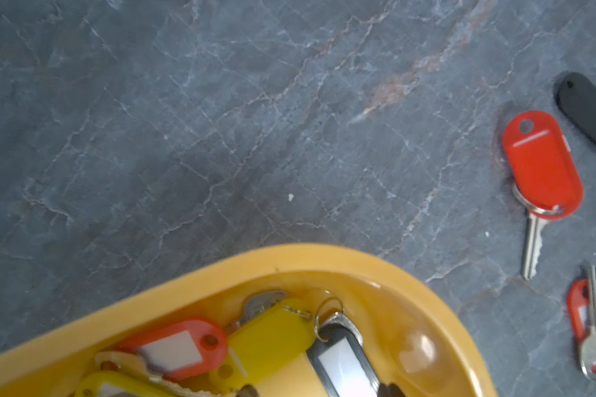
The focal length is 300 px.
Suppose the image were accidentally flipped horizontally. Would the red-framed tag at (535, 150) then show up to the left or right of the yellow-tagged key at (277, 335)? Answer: left
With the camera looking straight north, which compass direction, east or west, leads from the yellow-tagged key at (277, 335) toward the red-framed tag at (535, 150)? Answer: east
